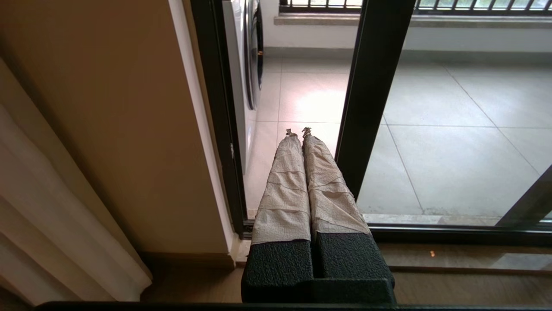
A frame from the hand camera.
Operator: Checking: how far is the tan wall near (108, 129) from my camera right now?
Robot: 731mm
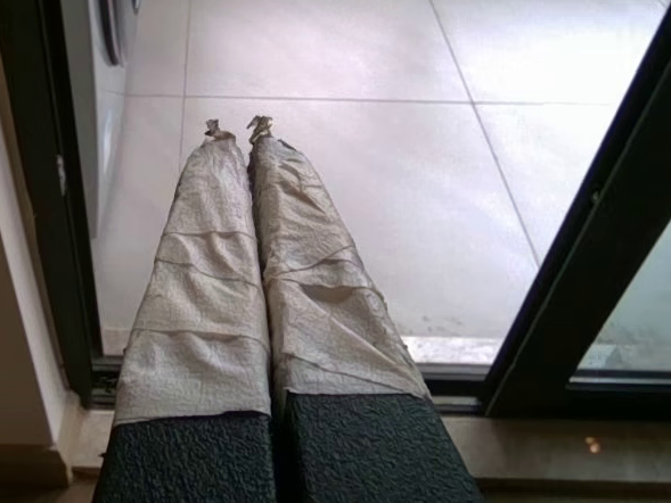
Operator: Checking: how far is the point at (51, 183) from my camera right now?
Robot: 814mm
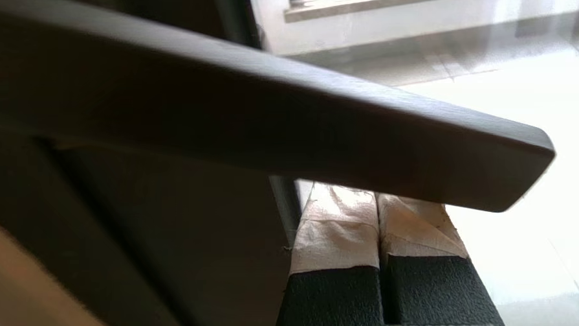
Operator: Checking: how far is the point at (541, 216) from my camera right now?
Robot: 1380mm
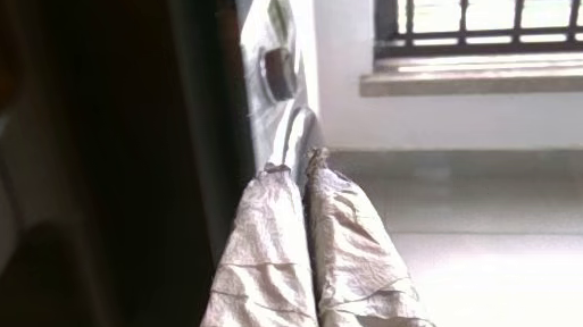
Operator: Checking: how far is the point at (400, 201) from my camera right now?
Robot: 2003mm
